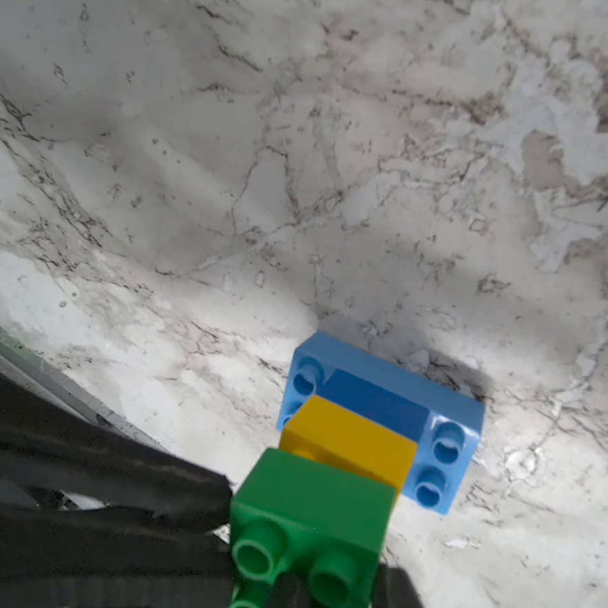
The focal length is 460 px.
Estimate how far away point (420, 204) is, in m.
0.14
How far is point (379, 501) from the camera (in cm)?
9.4
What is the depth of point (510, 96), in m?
0.13
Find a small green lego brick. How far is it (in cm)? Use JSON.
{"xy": [308, 516], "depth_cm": 8.8}
